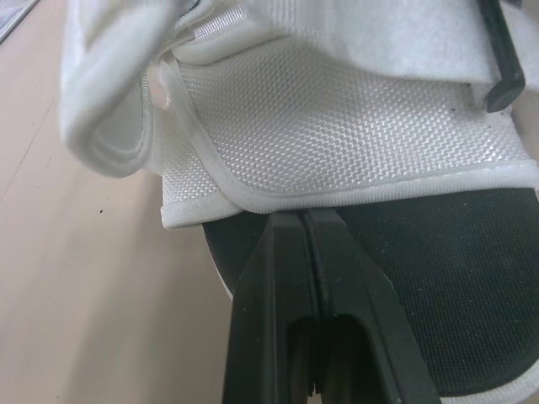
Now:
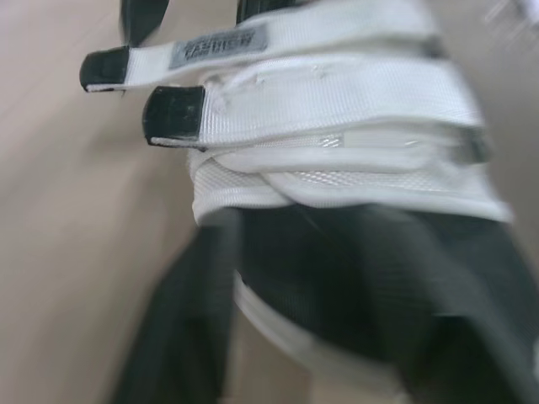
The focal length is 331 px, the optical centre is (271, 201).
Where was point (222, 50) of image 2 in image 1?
out of view
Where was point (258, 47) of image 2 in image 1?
out of view
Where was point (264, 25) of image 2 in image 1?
out of view
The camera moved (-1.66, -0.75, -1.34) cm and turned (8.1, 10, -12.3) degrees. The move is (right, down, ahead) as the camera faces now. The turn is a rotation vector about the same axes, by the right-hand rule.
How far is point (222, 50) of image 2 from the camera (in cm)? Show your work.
In image 1: out of view, so can't triangulate
Depth by eye ≈ 12.2 cm
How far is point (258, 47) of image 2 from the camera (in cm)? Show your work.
In image 1: out of view, so can't triangulate
Depth by eye ≈ 11.9 cm
